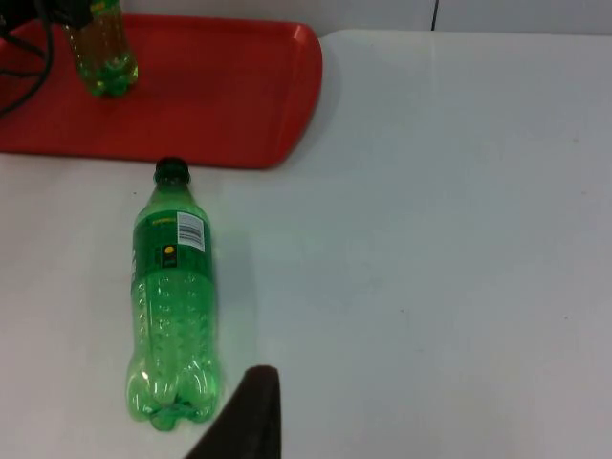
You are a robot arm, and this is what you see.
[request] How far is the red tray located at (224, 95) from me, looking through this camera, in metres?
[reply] That's 0.649 m.
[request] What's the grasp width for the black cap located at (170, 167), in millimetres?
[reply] Approximately 27 mm.
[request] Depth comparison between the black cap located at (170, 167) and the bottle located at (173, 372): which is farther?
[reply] That would be the black cap.
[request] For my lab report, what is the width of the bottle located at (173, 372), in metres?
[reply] I'd estimate 0.059 m.
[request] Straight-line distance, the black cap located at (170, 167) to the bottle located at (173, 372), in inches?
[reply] The distance is about 8.0 in.
